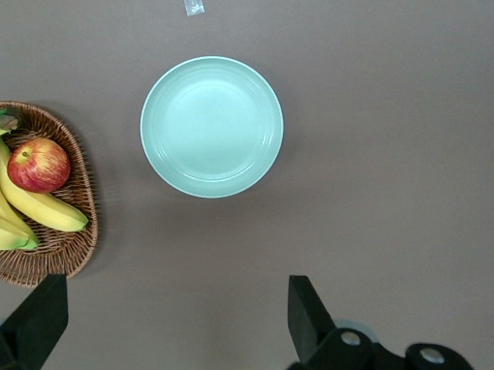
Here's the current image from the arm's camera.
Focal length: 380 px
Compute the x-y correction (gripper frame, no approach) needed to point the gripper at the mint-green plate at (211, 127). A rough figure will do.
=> Shift 2 cm to the right and 5 cm up.
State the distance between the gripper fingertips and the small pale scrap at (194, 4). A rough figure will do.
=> Approximately 42 cm.
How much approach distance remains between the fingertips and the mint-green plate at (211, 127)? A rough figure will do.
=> 38 cm or so.
